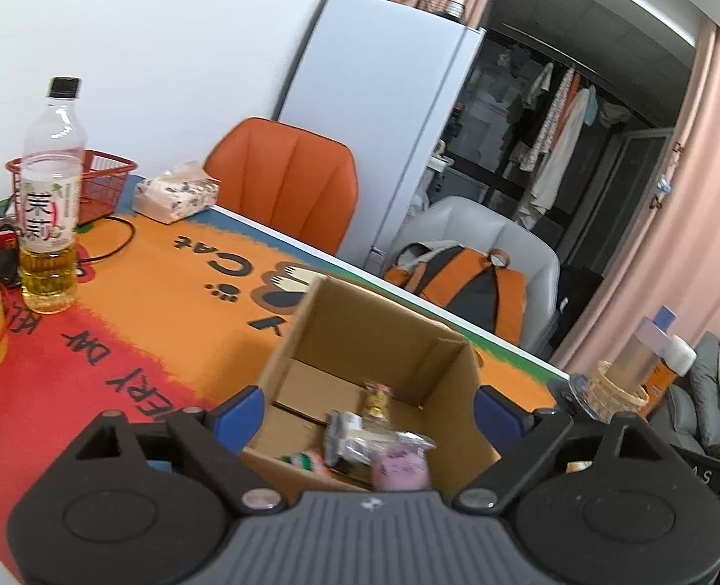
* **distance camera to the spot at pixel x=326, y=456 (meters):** 0.26
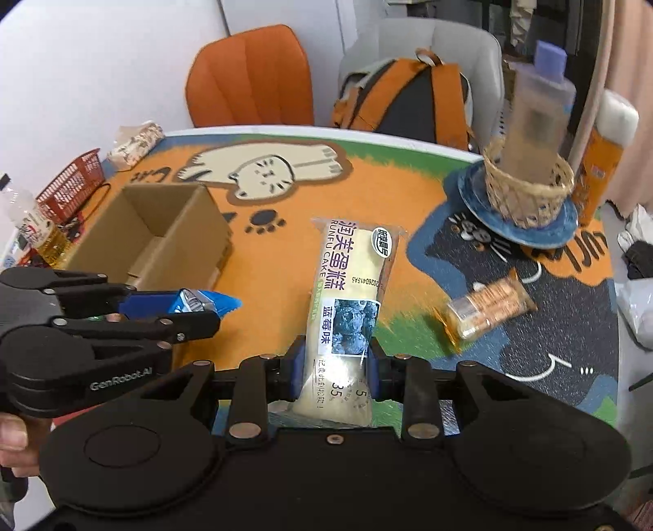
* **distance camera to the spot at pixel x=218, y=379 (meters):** 0.09
